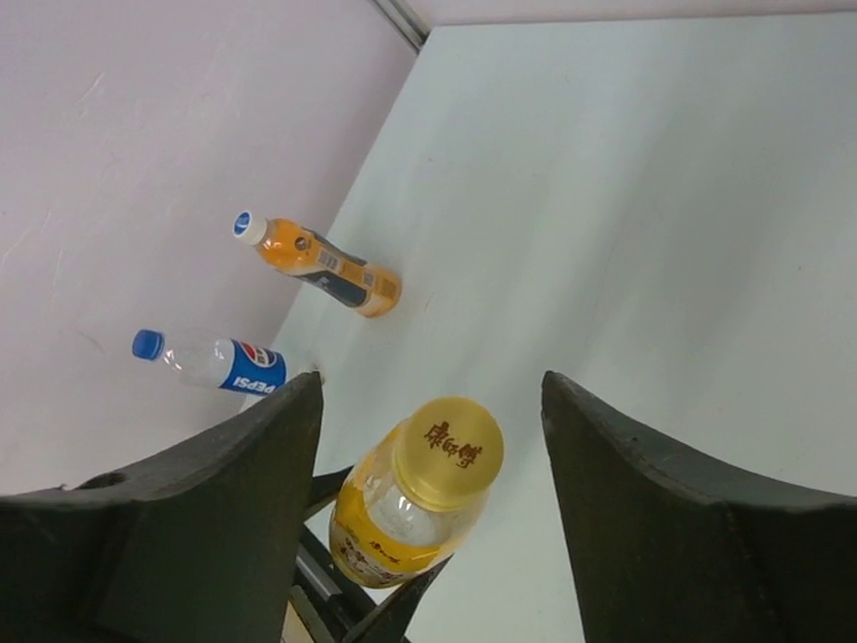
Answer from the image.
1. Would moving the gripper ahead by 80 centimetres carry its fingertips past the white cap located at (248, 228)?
yes
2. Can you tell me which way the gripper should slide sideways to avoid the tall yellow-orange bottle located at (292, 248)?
right
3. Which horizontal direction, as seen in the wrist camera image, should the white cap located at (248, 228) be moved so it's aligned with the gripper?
right
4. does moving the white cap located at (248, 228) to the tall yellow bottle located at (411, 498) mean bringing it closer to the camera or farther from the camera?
closer
